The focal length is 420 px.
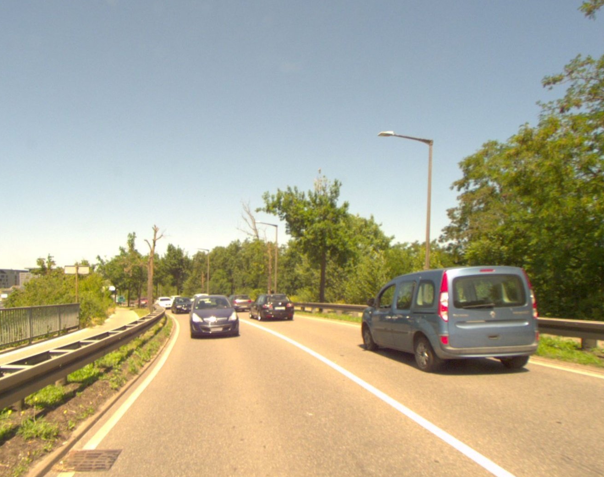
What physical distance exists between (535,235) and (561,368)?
10042 millimetres

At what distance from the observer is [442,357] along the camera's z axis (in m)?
6.77

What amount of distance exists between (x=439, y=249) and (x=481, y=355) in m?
28.2

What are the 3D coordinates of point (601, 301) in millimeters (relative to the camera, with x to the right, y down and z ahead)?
(8483, 1950, 13636)

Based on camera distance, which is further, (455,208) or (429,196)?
(455,208)

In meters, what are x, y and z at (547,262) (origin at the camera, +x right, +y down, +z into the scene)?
(7.85, 0.91, 15.32)

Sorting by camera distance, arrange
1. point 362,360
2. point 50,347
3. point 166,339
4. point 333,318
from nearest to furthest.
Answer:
point 362,360 < point 50,347 < point 166,339 < point 333,318

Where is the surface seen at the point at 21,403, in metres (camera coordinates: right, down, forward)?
(-2.85, 1.64, 3.63)

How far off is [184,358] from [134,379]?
10.4 feet

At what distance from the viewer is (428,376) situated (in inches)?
304

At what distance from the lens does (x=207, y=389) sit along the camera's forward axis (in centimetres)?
669

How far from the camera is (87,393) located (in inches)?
212

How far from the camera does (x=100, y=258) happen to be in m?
62.6

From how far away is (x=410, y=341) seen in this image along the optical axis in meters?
7.83

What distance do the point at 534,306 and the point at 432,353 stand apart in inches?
64.0

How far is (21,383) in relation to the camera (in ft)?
12.6

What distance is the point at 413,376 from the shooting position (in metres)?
7.76

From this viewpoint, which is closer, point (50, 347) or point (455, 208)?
point (50, 347)

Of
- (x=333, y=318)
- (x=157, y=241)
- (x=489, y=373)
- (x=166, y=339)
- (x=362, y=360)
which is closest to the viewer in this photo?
(x=489, y=373)

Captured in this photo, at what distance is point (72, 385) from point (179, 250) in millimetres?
65674

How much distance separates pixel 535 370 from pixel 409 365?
9.18 feet

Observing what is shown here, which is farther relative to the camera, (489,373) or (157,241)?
(157,241)

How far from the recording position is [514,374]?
20.1 feet
